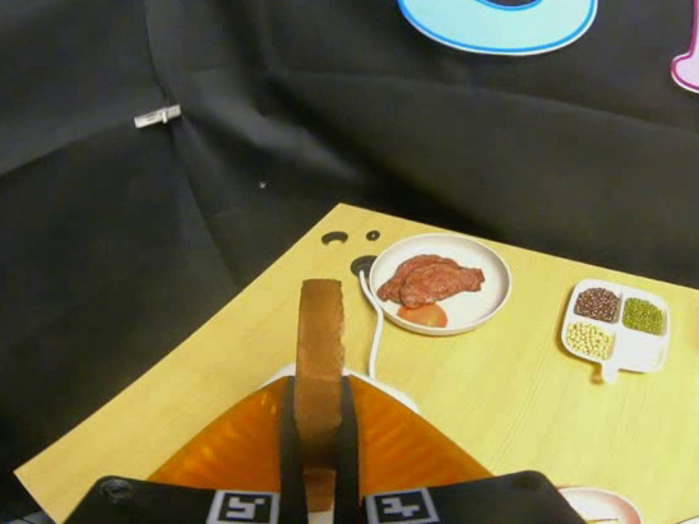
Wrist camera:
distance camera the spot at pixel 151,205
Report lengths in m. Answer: 0.807 m
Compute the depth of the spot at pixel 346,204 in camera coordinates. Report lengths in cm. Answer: 86.4 cm
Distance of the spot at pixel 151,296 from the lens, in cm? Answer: 87.0 cm
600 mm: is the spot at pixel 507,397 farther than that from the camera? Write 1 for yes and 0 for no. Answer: 0
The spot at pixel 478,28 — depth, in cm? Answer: 48.3 cm
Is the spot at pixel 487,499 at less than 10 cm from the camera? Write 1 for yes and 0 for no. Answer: 1
